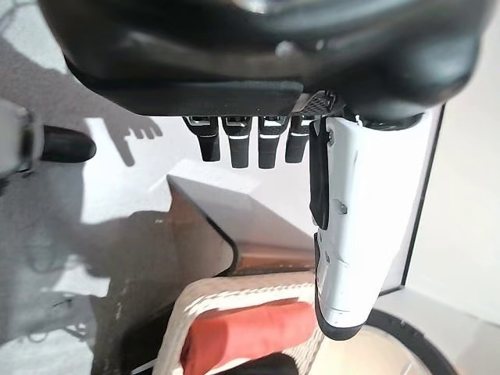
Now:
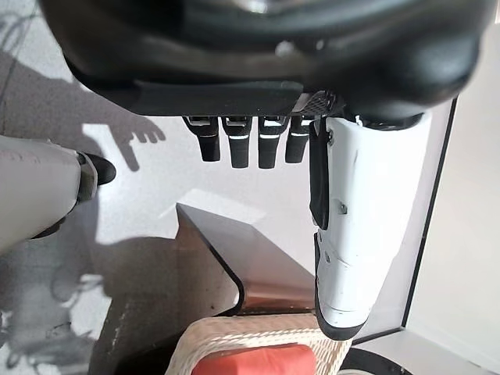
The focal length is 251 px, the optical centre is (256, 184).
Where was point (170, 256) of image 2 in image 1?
[166, 229]
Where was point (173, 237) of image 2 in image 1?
[167, 209]
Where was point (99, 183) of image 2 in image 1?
[83, 159]
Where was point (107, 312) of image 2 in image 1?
[107, 288]
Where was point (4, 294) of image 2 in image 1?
out of view
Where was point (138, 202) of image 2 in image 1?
[126, 176]
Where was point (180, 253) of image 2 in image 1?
[176, 226]
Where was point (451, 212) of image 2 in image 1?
[447, 171]
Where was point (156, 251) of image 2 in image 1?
[150, 225]
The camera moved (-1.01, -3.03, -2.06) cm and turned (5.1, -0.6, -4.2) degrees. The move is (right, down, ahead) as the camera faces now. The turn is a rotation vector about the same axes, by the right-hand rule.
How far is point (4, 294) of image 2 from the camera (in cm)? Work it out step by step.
Match in image 1: out of view, so can't triangulate
Depth ≈ 44.2 cm
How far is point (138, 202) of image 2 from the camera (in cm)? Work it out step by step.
Match in image 1: (126, 176)
Lens distortion: small
Without the rotation = (126, 176) rotated by (-5.1, 0.6, 4.2) degrees = (129, 189)
Shift in y = 189 − 202 = -13 px
Pixels from centre = 189 − 184 = 5 px
Depth = (focal length × move down − pixels from centre × move ahead) ÷ shift = (251 × (-3.03) − 5 × (-2.06)) ÷ (-13) = (-760.53 − (-10.3)) ÷ (-13) = -750.23 ÷ (-13) = 57.7 cm
